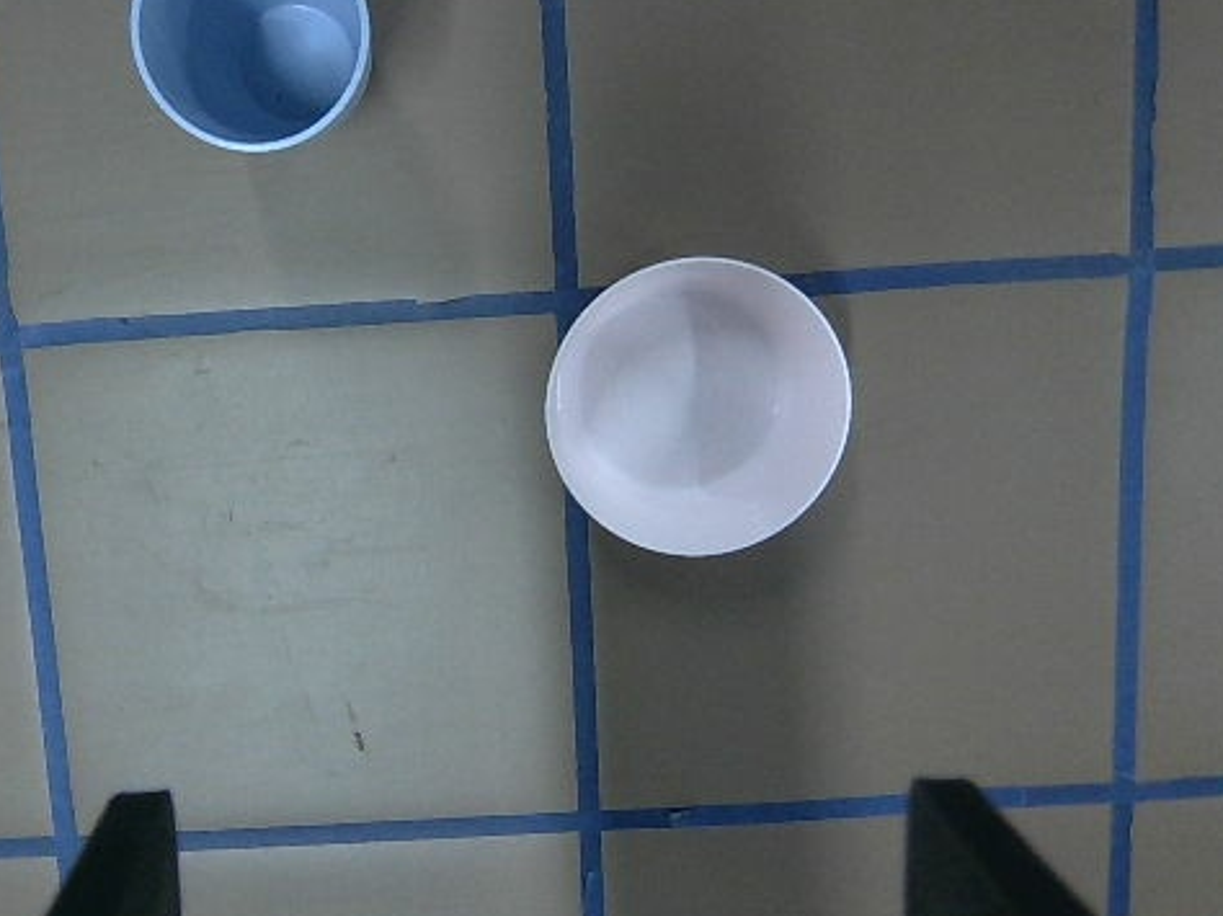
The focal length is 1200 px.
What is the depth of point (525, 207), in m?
0.487
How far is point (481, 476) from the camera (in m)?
0.496
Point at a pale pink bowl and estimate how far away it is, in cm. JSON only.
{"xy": [697, 403], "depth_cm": 48.2}
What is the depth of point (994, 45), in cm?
47.6
